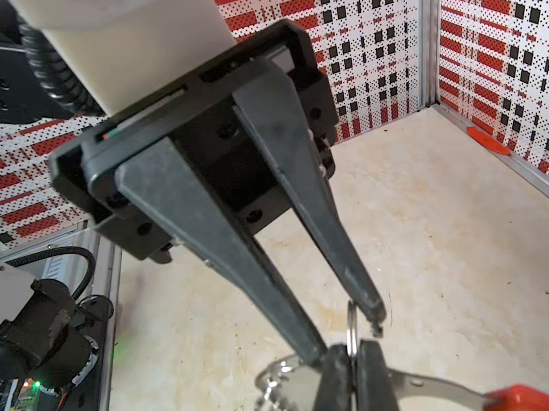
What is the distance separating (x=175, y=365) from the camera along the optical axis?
0.528 m

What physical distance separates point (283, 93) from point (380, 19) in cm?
69.5

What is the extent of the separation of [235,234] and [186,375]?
456mm

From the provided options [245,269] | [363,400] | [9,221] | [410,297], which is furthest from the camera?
[9,221]

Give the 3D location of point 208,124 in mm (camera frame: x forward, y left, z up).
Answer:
(125, 21, 27)

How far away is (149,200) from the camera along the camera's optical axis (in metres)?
0.118

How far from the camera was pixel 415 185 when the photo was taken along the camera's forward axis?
0.610m

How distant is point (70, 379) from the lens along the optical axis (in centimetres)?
53.1

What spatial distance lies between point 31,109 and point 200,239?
0.148 metres

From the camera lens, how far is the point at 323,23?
0.669 metres

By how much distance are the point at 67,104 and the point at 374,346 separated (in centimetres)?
14.4

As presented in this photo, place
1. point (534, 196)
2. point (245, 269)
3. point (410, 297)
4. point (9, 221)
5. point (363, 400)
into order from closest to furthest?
point (363, 400)
point (245, 269)
point (410, 297)
point (534, 196)
point (9, 221)

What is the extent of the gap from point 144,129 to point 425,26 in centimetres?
77.0

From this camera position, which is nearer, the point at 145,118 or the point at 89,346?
the point at 145,118

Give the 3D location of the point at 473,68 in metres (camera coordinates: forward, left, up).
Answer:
(0.644, -0.419, 0.272)

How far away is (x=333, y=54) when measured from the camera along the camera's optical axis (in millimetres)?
712

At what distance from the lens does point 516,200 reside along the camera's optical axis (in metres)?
0.519

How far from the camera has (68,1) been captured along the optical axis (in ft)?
0.272

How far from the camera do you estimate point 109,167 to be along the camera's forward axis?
0.124 meters

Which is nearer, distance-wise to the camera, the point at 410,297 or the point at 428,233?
the point at 410,297

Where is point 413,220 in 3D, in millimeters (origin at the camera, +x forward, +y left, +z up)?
(559, -237, -24)

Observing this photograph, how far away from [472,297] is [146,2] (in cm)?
49.4

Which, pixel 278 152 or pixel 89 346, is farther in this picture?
pixel 89 346
